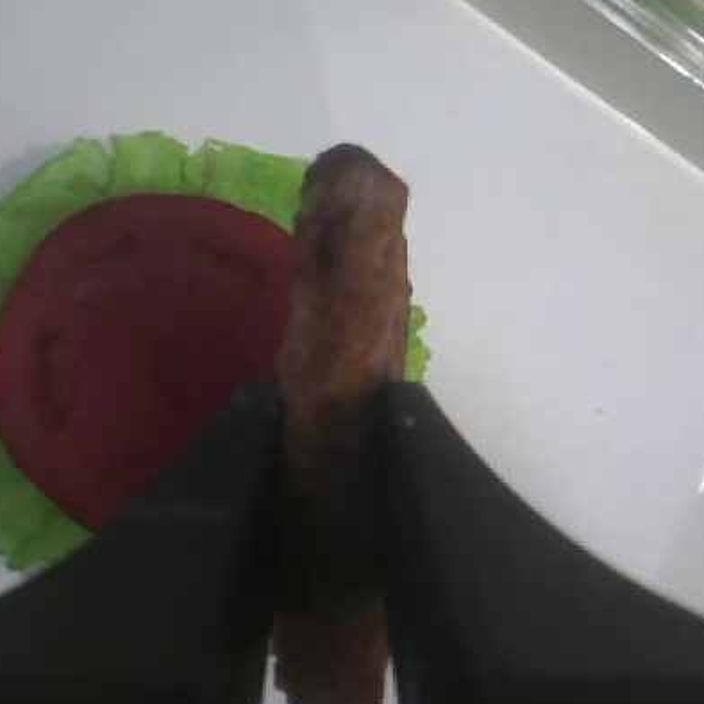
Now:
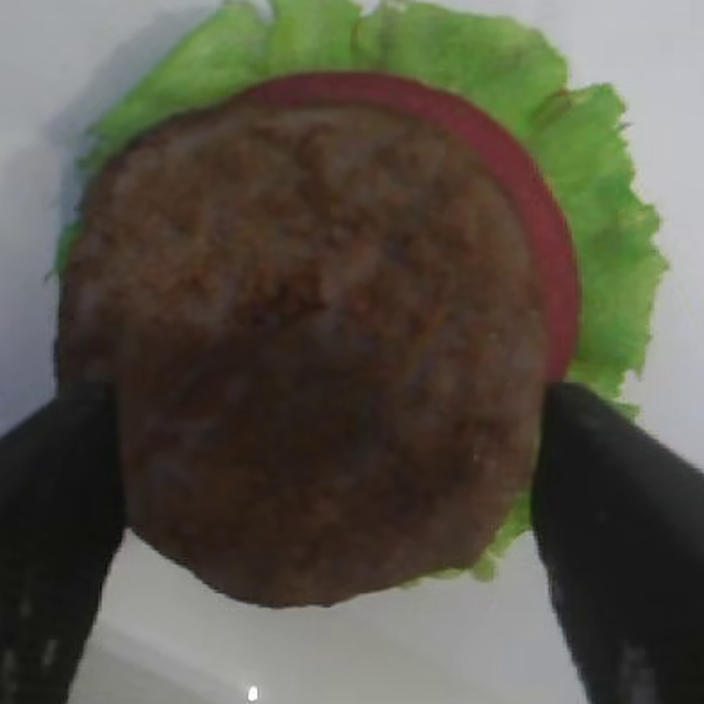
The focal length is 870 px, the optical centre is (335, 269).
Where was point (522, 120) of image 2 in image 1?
hidden
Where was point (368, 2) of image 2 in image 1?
[193, 144]
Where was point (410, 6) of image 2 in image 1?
[225, 147]
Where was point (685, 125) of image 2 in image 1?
[458, 246]
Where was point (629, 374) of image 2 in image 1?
hidden
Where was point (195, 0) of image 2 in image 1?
[57, 136]
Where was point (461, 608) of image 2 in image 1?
hidden
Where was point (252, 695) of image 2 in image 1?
out of view
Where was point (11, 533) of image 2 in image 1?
on the gripper
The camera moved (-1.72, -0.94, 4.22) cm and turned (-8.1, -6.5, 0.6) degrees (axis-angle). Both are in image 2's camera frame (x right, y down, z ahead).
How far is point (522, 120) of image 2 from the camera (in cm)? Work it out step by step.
Same point in image 1: hidden, so can't triangulate
Depth ~ 17.2 cm
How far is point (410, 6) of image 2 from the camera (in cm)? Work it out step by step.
Same point in image 1: (225, 147)
Lens distortion: small
Corrected for the turn = (225, 147) rotated by (8.1, 6.5, -0.6) degrees = (321, 20)
Parallax in x = 321 - 410 = -89 px
Pixels from centre = 321 - 335 = -14 px
Depth = (focal length * move right - pixels from centre * move ahead) / parallax = (870 * (-1.72) - (-14) * 4.22) / (-89) = (-1496.4 - (-59.08)) / (-89) = -1437.32 / (-89) = 16.1 cm
